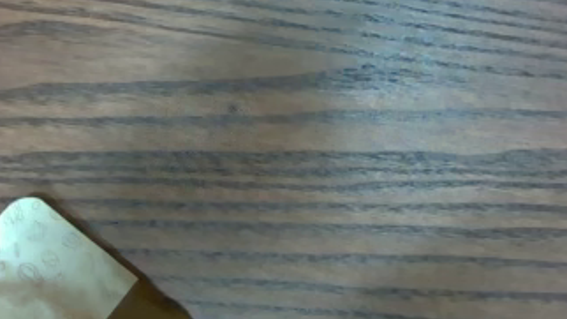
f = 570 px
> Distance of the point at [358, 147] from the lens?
17.2 cm
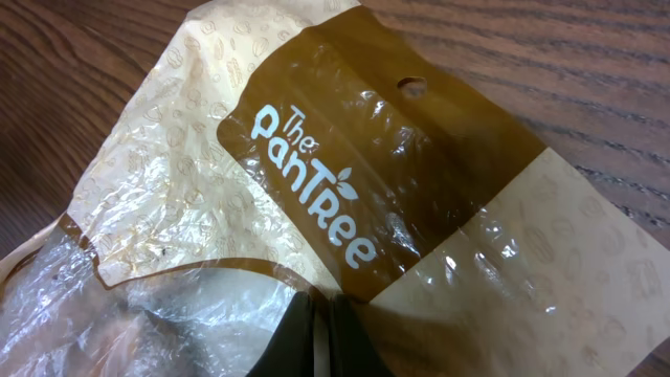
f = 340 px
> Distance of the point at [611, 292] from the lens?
7.4 cm
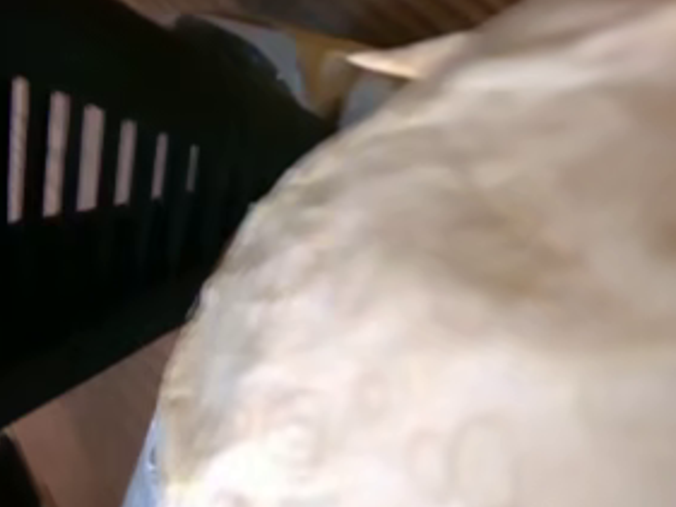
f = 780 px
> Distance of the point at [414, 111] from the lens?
11.3 cm
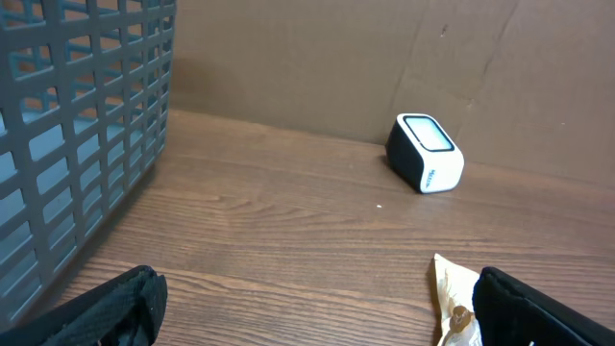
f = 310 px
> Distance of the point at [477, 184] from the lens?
55.6 cm
